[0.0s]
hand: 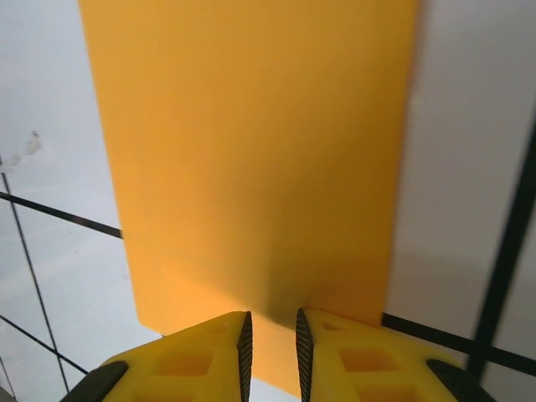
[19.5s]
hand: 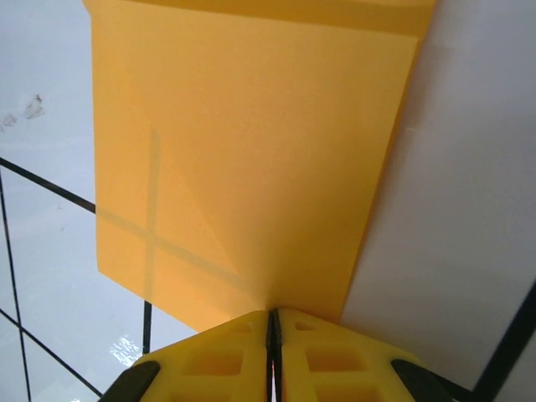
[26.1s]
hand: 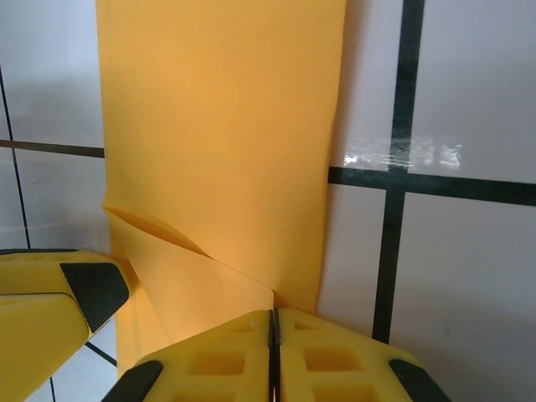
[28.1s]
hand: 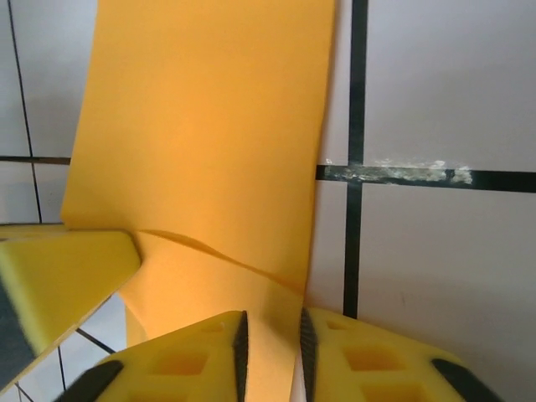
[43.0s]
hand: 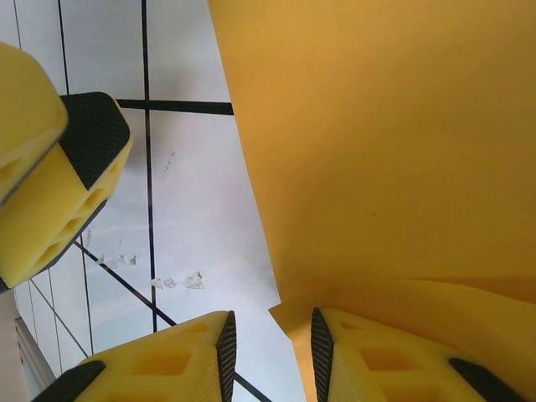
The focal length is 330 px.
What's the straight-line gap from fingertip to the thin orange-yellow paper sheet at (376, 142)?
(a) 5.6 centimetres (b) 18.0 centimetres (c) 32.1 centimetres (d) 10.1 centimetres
(a)
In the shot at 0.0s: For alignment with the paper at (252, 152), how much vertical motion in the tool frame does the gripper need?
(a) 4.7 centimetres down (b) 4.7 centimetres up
(b)
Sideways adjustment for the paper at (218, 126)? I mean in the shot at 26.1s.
1.6 centimetres to the left
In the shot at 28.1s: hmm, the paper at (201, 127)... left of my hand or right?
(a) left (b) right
(a)
